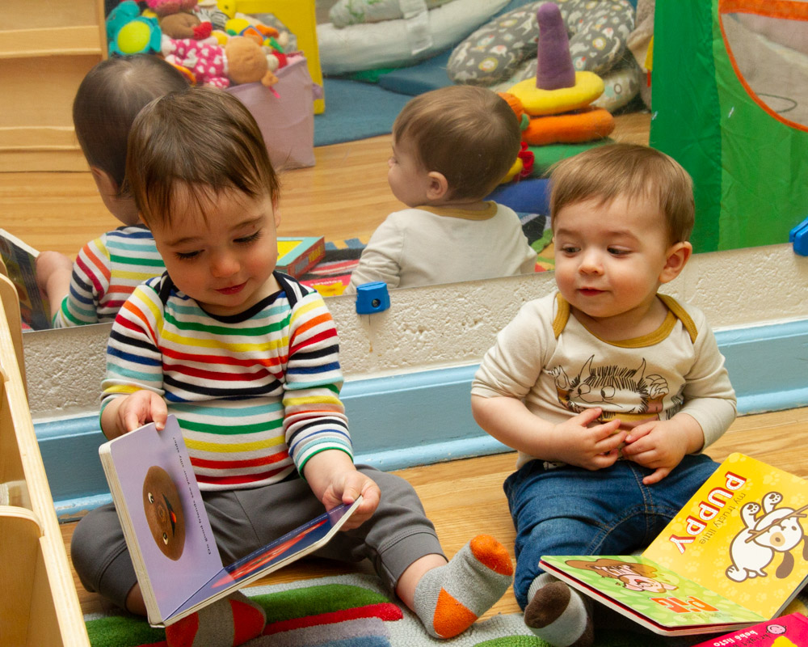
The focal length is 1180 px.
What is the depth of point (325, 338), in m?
1.360
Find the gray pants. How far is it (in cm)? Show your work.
Pixel: (264, 526)
Endpoints: (70, 549), (429, 520)
Span in pixels = sqrt((429 - 70)**2 + (549 - 520)**2) = 360 px
Real span ~ 41.1 cm
Depth = focal length * real span / span in pixels = 1180 * 41.1 / 360 = 134.7 cm
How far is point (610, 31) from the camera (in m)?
1.518
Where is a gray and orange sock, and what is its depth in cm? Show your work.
Pixel: (463, 587)
Endpoints: (424, 626), (504, 547)
Span in pixels = sqrt((504 - 424)**2 + (626 - 547)**2) = 112 px
Real span ~ 12.0 cm
Depth = focal length * real span / span in pixels = 1180 * 12.0 / 112 = 126.4 cm
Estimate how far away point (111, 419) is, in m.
1.295
